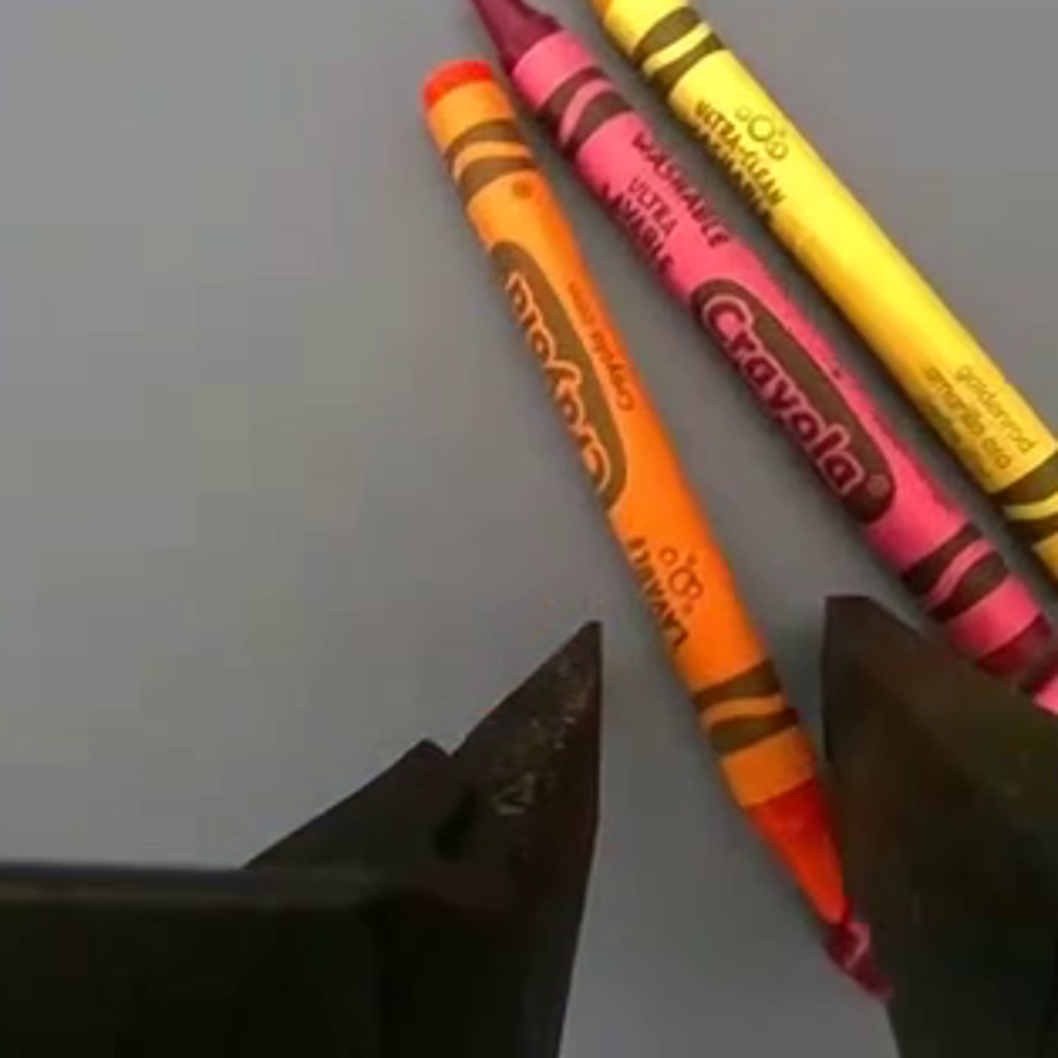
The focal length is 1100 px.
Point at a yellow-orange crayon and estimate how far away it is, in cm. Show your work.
Position in the image: (749, 719)
Opposite edges: (449, 66), (869, 985)
Size in the image = sqrt((869 - 449)^2 + (985 - 66)^2) = 1010 px
Actual size ≈ 9.8 cm
Distance from the camera = focal length * actual size / size in the image = 1100 * 9.8 / 1010 = 10.7 cm
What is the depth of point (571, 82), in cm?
11.4
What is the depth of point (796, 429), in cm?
10.9
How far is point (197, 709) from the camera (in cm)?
10.5
